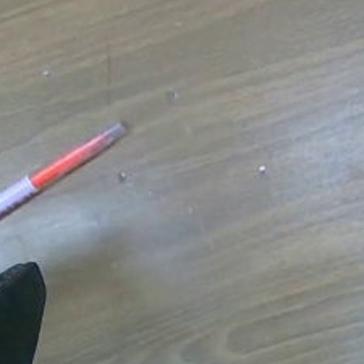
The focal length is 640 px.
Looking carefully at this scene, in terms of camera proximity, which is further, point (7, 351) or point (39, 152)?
point (39, 152)

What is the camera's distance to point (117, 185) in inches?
12.85

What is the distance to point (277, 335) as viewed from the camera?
30.5 cm

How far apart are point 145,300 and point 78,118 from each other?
99 mm

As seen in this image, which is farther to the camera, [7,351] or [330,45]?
[330,45]

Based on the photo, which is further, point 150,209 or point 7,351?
point 150,209

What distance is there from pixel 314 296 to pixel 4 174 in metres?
0.17

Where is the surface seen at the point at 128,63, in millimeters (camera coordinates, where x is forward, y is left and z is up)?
(330, 27, 60)

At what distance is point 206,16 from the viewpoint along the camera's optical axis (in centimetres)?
32.3

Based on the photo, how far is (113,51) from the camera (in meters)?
0.33

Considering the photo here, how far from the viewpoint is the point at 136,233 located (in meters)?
0.32

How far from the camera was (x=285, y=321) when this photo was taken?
30.5cm

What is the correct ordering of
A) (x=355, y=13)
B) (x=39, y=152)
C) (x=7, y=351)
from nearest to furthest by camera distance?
(x=7, y=351) → (x=355, y=13) → (x=39, y=152)

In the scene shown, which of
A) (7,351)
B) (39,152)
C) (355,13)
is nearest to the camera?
(7,351)

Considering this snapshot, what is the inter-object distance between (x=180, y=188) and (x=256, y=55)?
7.6cm

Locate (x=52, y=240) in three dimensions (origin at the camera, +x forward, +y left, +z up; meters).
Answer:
(0.331, 0.066, -0.030)

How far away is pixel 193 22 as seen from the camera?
12.76 inches

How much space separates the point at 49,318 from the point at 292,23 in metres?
0.19

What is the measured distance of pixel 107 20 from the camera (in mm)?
334

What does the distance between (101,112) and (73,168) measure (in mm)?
32

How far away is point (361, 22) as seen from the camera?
307mm

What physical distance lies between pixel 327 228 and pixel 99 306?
0.396ft

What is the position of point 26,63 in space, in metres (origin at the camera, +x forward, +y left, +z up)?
(0.341, 0.081, 0.062)
